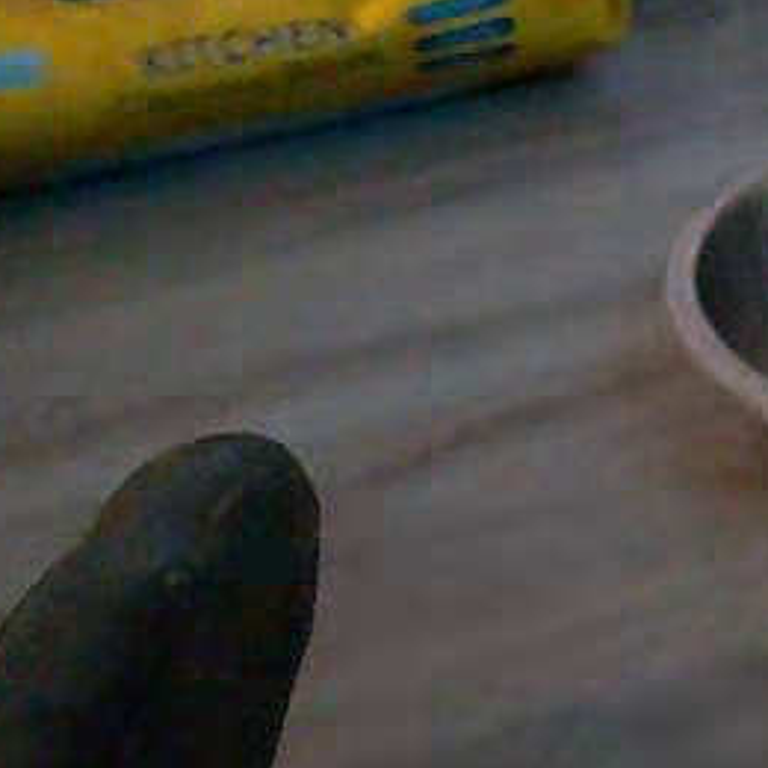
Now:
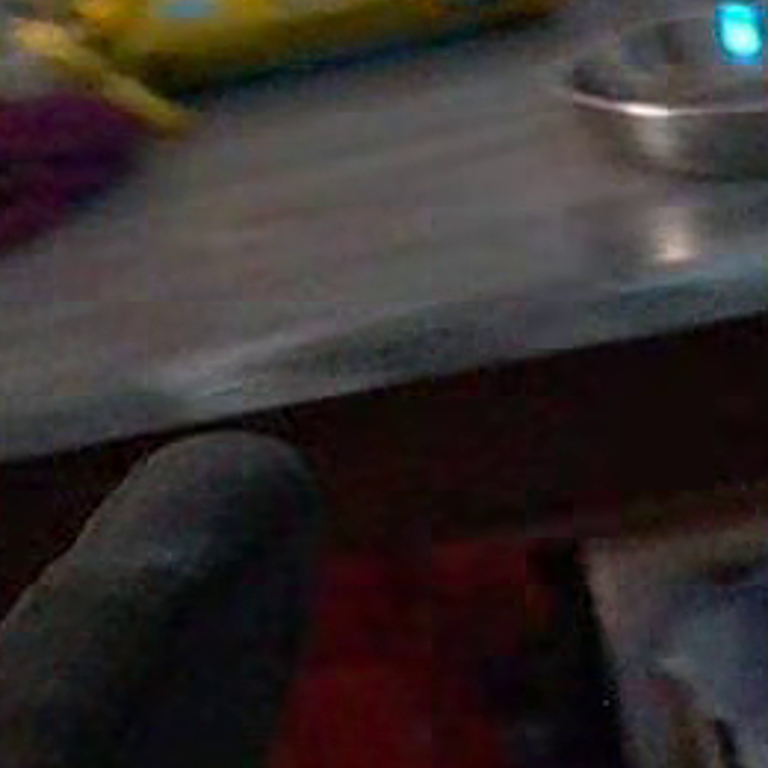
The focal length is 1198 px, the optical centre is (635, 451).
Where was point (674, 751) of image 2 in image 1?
out of view
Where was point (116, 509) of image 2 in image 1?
on the gripper
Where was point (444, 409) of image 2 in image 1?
out of view
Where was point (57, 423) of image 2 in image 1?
out of view
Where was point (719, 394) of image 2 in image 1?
out of view
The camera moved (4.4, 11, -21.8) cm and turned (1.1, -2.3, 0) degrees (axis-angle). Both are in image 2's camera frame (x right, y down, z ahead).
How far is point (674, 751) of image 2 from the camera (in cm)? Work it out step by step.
Same point in image 1: out of view, so can't triangulate
Depth ≈ 102.7 cm
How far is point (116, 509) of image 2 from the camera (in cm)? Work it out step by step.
Same point in image 1: it moves with the camera, so can't triangulate
Depth ≈ 8.3 cm
